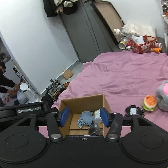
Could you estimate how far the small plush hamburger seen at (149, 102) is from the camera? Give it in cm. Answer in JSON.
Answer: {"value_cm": 24.6}
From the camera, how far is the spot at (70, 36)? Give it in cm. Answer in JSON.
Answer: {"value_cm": 143.5}
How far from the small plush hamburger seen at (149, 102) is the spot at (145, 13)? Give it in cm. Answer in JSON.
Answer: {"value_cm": 88.9}
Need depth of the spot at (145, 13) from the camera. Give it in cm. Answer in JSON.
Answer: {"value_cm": 57.9}
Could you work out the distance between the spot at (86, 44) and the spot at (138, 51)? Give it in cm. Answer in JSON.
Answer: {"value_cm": 99.3}
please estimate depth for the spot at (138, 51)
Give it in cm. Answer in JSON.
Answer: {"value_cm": 51.7}
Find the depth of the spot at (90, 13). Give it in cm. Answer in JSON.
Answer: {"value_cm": 94.5}
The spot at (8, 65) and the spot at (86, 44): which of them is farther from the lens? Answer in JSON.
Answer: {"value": "spot at (8, 65)"}
